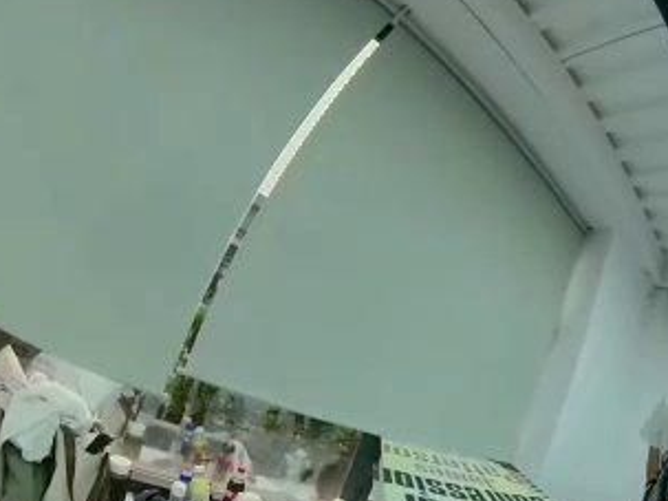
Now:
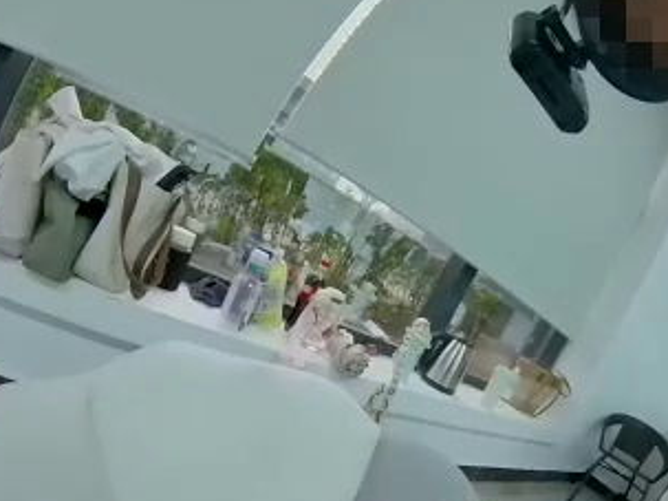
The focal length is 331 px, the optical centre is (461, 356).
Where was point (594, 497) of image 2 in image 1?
out of view
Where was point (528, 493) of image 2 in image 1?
out of view
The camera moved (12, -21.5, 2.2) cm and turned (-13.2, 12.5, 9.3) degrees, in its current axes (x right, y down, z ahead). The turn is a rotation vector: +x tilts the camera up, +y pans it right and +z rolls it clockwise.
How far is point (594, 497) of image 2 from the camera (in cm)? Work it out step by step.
Match in image 1: out of view, so can't triangulate
Depth by eye ≈ 232.3 cm
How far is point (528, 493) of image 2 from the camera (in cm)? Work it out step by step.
Match in image 1: out of view, so can't triangulate
Depth by eye ≈ 186.8 cm
